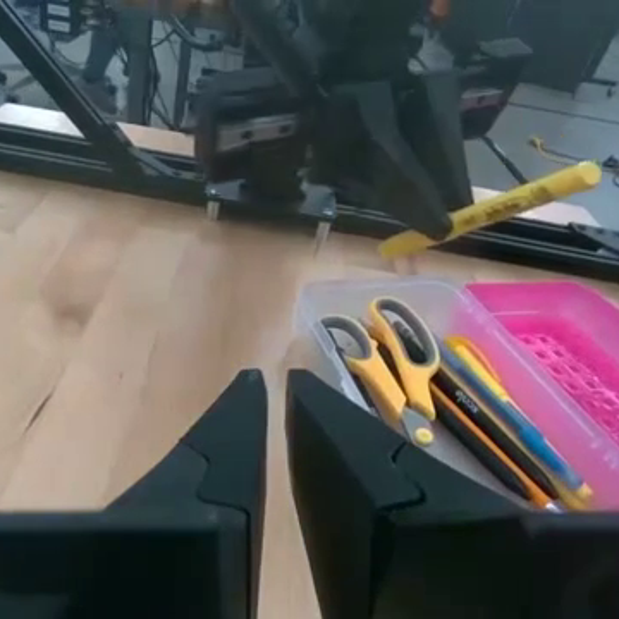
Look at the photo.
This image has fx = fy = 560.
- In the picture from the camera on the wrist, what's the up/down difference between the blue pen near column 511, row 418 and the gripper's direction line in centimeters? Say it as you would aloud.
- down thirteen centimetres
- Should the jaws be shifted right to match up with the blue pen near column 511, row 418?
- yes
- how far till the fingertips are even with the blue pen near column 511, row 418
I need it in centimeters. Say it as you would aloud.
- twenty centimetres
